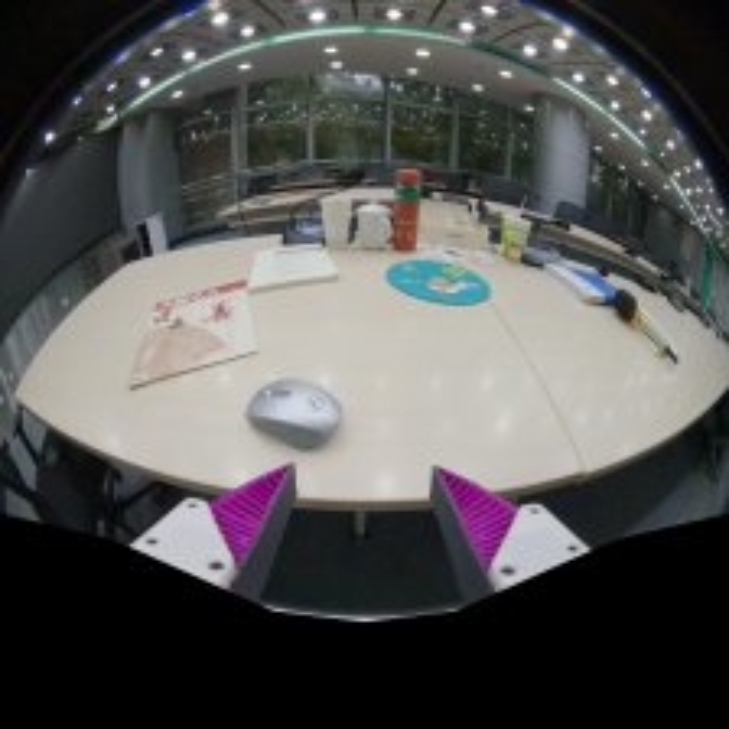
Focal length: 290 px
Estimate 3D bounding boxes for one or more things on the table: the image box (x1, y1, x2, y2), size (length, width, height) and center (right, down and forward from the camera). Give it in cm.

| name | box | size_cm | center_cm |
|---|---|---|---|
| silver computer mouse | [247, 378, 342, 449] | [8.7, 5.3, 3.4] | [-6.7, 4.9, 26.6] |

